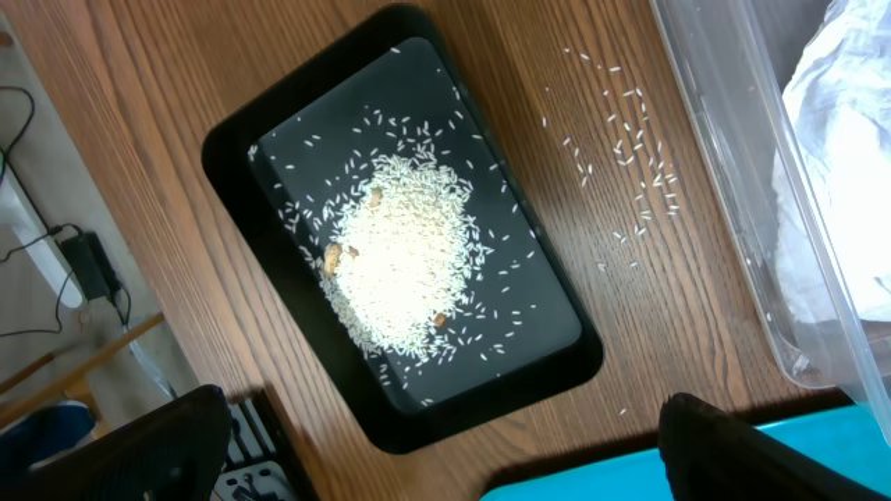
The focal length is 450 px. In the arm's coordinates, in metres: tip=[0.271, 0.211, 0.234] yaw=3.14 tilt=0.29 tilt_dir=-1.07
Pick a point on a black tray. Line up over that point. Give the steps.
Black tray: at (384, 74)
Spot straight below the gripper: (493, 232)
Gap right in the image ≈ -0.078 m
Gap up in the image ≈ 0.110 m
Image right, in the arm's axes = (cos(yaw), sin(yaw)) = (cos(3.14), sin(3.14)) = (-1.000, 0.002)
Image up, in the arm's axes = (-sin(yaw), cos(yaw)) = (-0.002, -1.000)
Move = gap right × image right + gap up × image up = -0.078 × (-1.000, 0.002) + 0.110 × (-0.002, -1.000) = (0.078, -0.110) m
Goal = tip + move = (0.271, 0.211) + (0.078, -0.110) = (0.349, 0.101) m
Length of the move = √(0.078² + (-0.110)²) = 0.135 m
Already lined up (within 0.02 m)? 0.135 ≥ 0.02, so no
